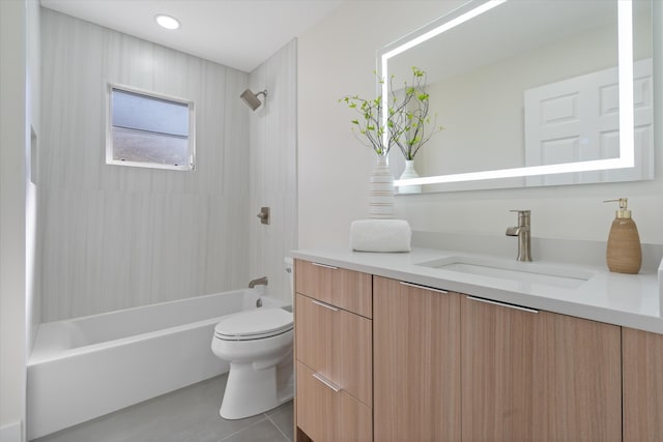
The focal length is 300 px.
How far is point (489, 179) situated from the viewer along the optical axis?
1.29 metres

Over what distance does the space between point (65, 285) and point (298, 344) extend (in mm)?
1888

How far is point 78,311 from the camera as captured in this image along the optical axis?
2.17 meters

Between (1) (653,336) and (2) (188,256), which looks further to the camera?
(2) (188,256)

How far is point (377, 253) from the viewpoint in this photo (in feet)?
4.30

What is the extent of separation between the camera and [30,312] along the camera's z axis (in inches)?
62.2

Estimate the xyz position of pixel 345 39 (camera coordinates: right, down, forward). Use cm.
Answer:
(9, -118, 197)

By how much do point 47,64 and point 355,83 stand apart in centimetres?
212

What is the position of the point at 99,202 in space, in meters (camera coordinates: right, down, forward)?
(-1.75, -0.14, 2.28)

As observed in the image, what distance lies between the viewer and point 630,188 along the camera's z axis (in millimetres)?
977

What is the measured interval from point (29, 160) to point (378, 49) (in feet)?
6.42

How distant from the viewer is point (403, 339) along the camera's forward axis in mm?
931

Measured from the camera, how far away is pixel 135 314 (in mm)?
2371

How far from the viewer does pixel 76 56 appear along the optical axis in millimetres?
2168

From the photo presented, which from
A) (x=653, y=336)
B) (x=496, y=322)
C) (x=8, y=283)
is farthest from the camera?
(x=8, y=283)

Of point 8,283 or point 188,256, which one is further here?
point 188,256

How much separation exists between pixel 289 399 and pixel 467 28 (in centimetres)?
223

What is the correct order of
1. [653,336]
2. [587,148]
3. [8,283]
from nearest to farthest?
[653,336]
[587,148]
[8,283]

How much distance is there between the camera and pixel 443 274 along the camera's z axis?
2.85ft

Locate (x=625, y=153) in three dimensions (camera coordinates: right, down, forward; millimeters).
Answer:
(950, -218, 976)

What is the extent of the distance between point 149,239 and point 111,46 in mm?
1518

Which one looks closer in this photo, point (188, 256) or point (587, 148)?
point (587, 148)

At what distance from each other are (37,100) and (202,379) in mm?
2091
